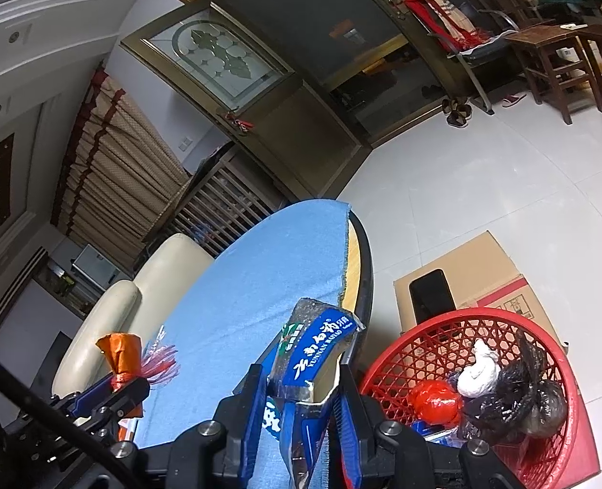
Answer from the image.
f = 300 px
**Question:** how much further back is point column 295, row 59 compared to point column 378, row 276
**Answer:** approximately 0.91 meters

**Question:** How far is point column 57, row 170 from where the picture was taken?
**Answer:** approximately 3.05 meters

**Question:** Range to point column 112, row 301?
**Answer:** approximately 0.89 meters

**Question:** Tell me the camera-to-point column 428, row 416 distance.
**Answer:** approximately 0.26 meters

